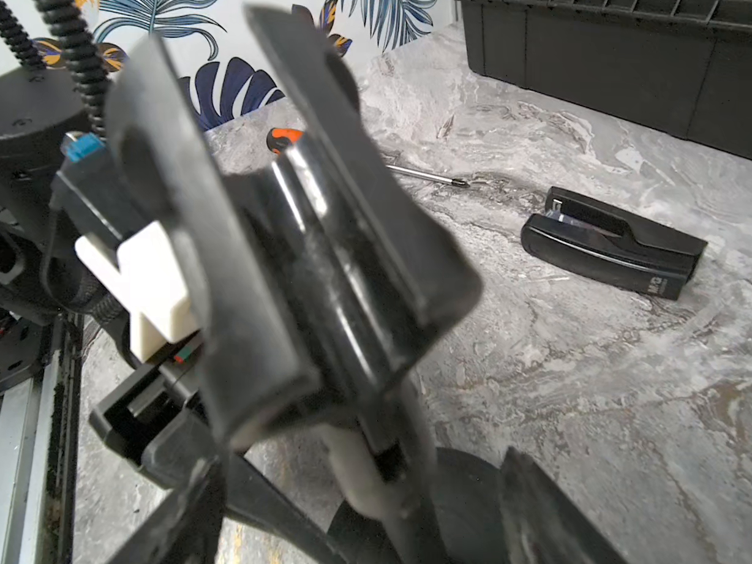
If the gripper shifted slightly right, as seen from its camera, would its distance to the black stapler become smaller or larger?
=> Smaller
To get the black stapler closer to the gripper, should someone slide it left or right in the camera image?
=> Left
